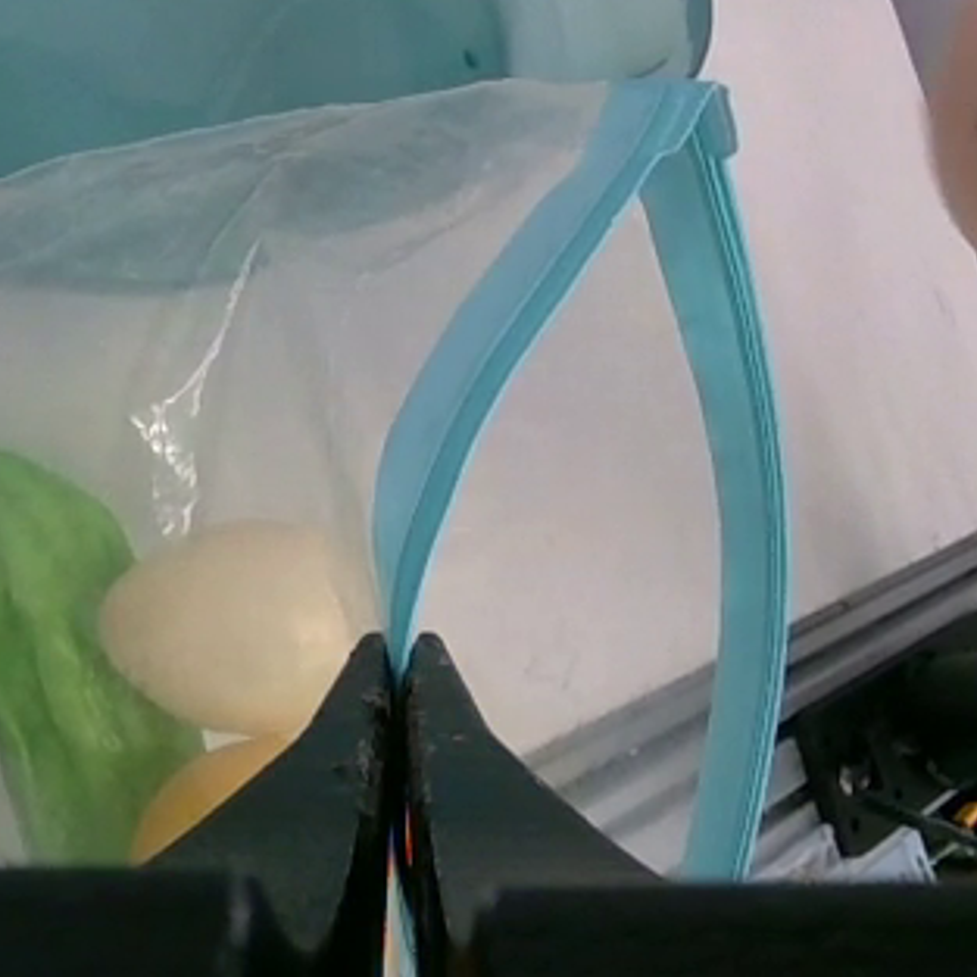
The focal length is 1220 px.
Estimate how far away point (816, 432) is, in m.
0.62
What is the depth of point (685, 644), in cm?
52.2
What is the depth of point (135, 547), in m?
0.31
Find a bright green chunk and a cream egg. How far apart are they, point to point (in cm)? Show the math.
Bright green chunk: pixel (42, 644), depth ≈ 28.0 cm
Cream egg: pixel (229, 632), depth ≈ 27.5 cm
Offset in the image plane ≈ 4.4 cm
Depth offset = 28.0 − 27.5 = 0.5 cm
Straight-line distance = √(offset in the image plane² + depth offset²) = √(4.4² + 0.5²) = 4.4 cm
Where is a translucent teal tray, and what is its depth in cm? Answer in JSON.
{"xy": [185, 7], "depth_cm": 43.1}
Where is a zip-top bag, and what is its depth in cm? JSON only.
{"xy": [29, 285], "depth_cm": 34.4}
